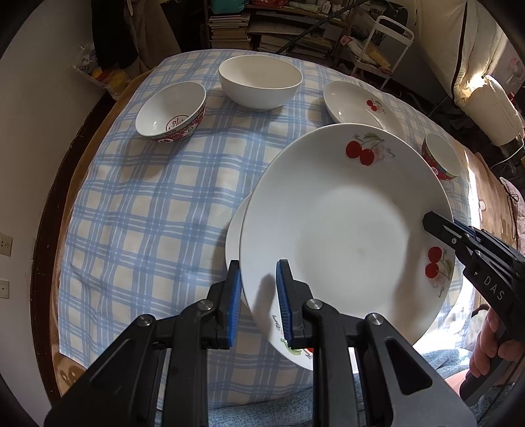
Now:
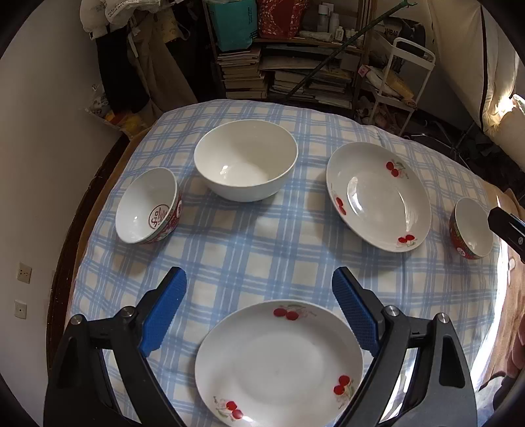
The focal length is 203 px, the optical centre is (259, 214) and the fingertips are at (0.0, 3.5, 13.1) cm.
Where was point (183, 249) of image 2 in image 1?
[204, 145]
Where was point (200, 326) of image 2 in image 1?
[225, 209]
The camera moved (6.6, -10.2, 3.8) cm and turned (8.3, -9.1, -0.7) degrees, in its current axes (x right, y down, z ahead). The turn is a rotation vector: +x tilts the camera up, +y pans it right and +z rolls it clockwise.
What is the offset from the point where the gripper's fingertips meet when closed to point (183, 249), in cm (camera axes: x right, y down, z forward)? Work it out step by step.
In image 1: (204, 145)
Lens distortion: too large to triangulate
Depth by eye ~ 24.5 cm
Right of the camera ~ -9.8 cm
Down from the camera ~ 4.6 cm
From the fingertips = (right, down, depth) - fingertips = (-9.8, 4.6, 24.5) - (0.0, 3.5, 13.1) = (-9.8, 1.1, 11.4) cm
Between the fingers? no
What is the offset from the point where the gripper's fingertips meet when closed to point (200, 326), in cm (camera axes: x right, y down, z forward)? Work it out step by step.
In image 1: (225, 209)
Lens distortion: too large to triangulate
Depth by eye ~ 20.3 cm
Right of the camera ~ -6.9 cm
Down from the camera ~ 13.1 cm
From the fingertips = (right, down, depth) - fingertips = (-6.9, 13.1, 20.3) - (0.0, 3.5, 13.1) = (-6.9, 9.6, 7.2) cm
Between the fingers? no
